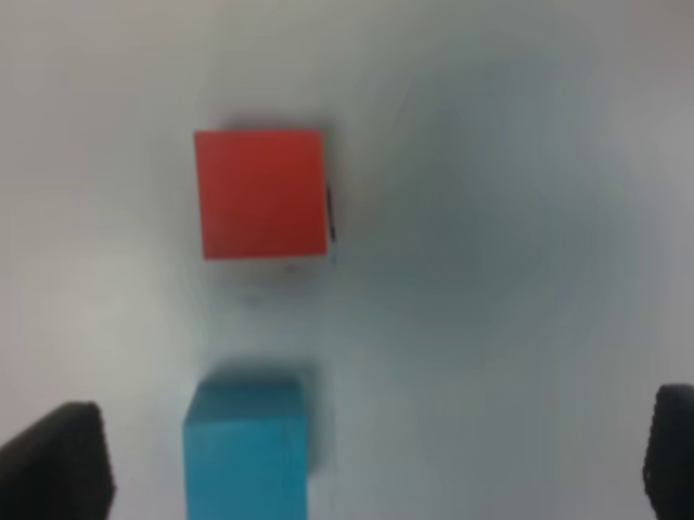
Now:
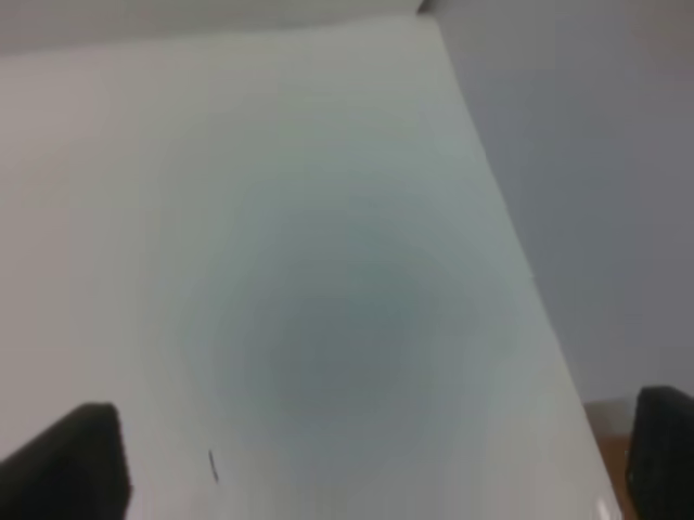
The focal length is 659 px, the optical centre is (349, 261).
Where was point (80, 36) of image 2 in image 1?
out of view
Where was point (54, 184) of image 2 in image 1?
out of view
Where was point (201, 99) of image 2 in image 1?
out of view
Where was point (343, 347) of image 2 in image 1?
[583, 24]
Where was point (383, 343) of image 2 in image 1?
[656, 36]
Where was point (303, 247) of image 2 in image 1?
out of view
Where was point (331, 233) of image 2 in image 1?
out of view
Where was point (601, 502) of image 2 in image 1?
out of view
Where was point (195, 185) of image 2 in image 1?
out of view
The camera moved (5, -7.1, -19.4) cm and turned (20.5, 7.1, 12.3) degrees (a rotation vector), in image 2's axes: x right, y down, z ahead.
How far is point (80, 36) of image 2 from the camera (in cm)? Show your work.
Same point in image 1: out of view, so can't triangulate
Depth by eye ≈ 50.7 cm
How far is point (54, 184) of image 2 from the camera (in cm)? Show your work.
Same point in image 1: out of view, so can't triangulate
Depth by eye ≈ 47.4 cm
